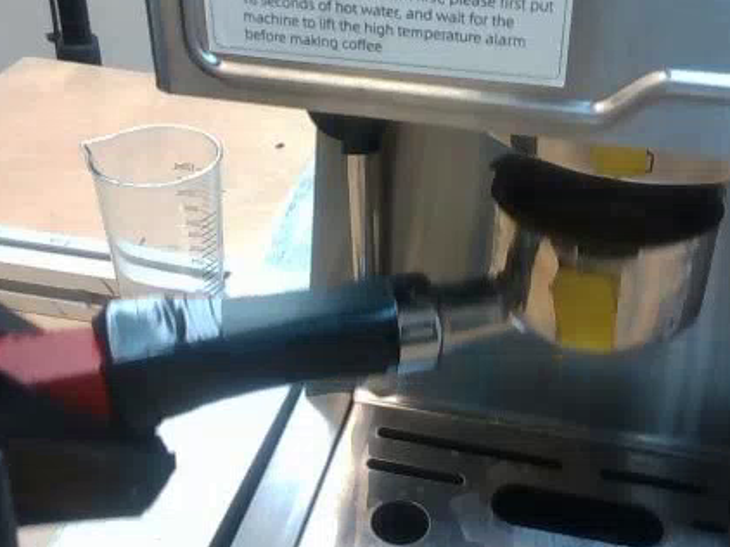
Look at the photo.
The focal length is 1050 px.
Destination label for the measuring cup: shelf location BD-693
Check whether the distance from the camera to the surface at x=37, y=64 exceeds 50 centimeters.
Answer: yes
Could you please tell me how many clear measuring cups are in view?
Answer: There is one clear measuring cup.
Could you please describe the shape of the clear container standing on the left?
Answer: Roughly cylindrical, with a pouring spout
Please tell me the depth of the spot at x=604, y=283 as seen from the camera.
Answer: approximately 24.8 centimeters
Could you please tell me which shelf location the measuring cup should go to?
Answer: BD-693
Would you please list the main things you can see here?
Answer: Coffee machine, portafilter, measuring cup, drip tray, printed label
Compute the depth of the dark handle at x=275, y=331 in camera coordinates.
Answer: approximately 26.1 centimeters
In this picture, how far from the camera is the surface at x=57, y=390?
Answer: approximately 24.9 centimeters
